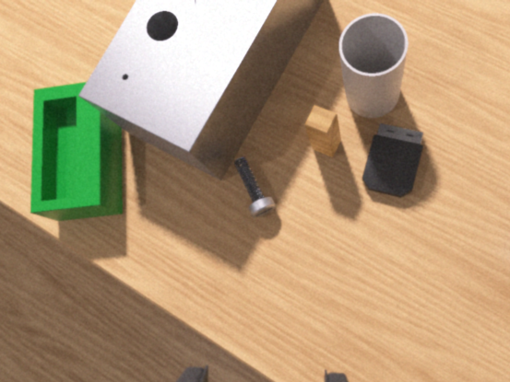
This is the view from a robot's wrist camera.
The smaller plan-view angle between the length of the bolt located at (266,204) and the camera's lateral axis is 66°.
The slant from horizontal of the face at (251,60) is 90°.
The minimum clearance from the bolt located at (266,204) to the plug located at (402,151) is 0.07m.
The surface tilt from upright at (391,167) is 90°.
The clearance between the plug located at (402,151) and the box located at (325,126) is 0.02m.
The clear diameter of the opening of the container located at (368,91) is 0.04m.
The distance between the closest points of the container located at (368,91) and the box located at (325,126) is 0.02m.
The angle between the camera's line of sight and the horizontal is 71°.
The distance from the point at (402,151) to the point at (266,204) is 0.10m.
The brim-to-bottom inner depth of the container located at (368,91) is 0.07m.
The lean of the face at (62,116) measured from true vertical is 90°.
